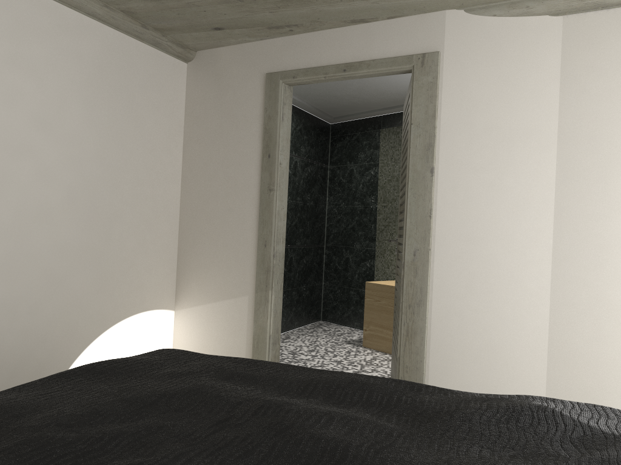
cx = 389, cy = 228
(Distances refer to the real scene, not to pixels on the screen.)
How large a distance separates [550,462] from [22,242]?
3410 millimetres

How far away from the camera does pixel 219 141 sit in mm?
4445

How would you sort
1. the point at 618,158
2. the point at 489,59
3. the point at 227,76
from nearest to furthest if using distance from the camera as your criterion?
1. the point at 618,158
2. the point at 489,59
3. the point at 227,76

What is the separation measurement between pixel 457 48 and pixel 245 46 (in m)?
1.87

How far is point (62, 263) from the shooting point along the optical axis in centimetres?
357

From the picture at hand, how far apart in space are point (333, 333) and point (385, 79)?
3.17 m

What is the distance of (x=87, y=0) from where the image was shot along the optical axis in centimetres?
356

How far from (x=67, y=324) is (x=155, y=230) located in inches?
40.2

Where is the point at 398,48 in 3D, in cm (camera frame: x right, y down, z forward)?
(6, -125, 367)

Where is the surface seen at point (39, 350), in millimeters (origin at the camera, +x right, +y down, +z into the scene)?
(-2277, 792, 3443)

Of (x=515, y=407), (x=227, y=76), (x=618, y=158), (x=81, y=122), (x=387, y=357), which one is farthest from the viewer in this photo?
(x=387, y=357)

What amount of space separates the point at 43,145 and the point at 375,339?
3621 millimetres

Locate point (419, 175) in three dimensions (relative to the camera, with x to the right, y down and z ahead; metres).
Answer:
(0.20, -0.35, 3.55)

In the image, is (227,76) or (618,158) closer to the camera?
(618,158)

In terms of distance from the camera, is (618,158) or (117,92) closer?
(618,158)

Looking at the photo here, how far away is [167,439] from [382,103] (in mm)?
5482

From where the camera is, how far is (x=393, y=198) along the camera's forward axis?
6598 mm

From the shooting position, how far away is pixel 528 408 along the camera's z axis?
1.53m

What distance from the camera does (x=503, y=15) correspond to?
3385 millimetres

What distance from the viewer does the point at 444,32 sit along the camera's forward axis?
11.5 feet

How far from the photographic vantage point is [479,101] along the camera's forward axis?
3431 mm

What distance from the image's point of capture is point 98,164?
12.5 feet

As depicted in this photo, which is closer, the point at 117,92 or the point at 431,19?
the point at 431,19
